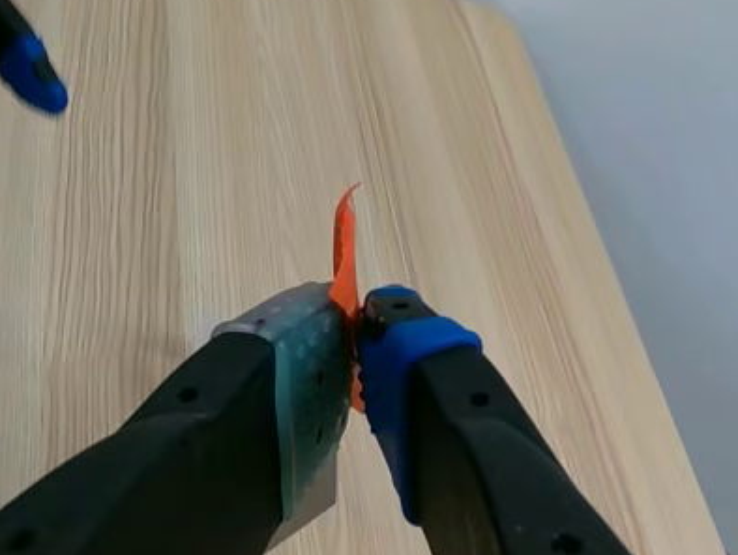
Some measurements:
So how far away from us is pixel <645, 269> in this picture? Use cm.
The distance from the camera to pixel <645, 269> is 101.5 cm.
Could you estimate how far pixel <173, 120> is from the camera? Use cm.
From the lens, pixel <173, 120> is about 58.5 cm away.
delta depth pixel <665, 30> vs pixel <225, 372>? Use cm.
The depth of pixel <665, 30> minus the depth of pixel <225, 372> comes out to 70.2 cm.
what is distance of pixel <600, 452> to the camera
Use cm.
From the lens, pixel <600, 452> is about 55.2 cm away.
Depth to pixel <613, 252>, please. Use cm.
By my estimate, pixel <613, 252> is 102.0 cm from the camera.
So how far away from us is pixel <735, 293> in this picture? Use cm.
From where the picture was taken, pixel <735, 293> is about 97.8 cm away.
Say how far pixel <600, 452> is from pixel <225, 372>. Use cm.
The direct distance between pixel <600, 452> and pixel <225, 372> works out to 51.1 cm.
